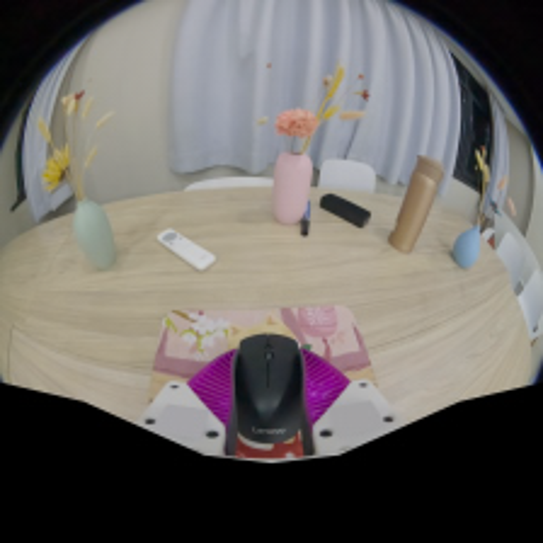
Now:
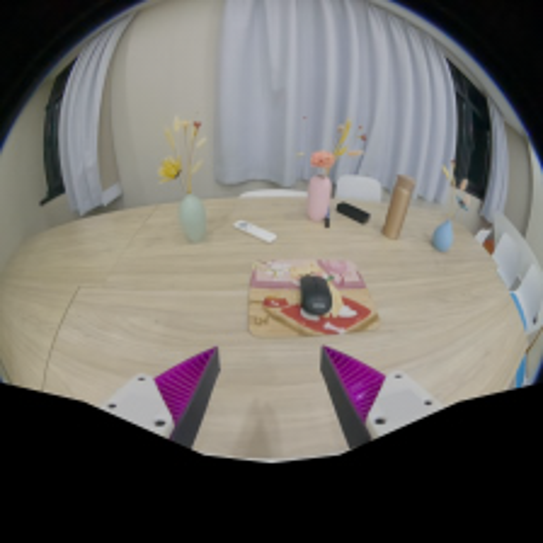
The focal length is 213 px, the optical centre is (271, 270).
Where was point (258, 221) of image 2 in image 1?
[196, 229]
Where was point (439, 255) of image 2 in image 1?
[463, 275]
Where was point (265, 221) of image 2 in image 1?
[207, 228]
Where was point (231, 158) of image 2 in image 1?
[186, 142]
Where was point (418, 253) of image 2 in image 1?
[439, 274]
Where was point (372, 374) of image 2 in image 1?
on the gripper
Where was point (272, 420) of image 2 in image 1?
out of view
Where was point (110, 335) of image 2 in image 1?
out of view
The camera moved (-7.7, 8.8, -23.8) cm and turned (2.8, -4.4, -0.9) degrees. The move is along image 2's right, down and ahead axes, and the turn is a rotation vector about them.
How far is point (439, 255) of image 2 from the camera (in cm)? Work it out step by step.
Match in image 1: (463, 275)
Lens distortion: too large to triangulate
Depth by eye ~ 57.0 cm
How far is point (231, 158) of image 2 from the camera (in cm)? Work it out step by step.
Match in image 1: (186, 142)
Lens distortion: too large to triangulate
Depth by eye ~ 99.4 cm
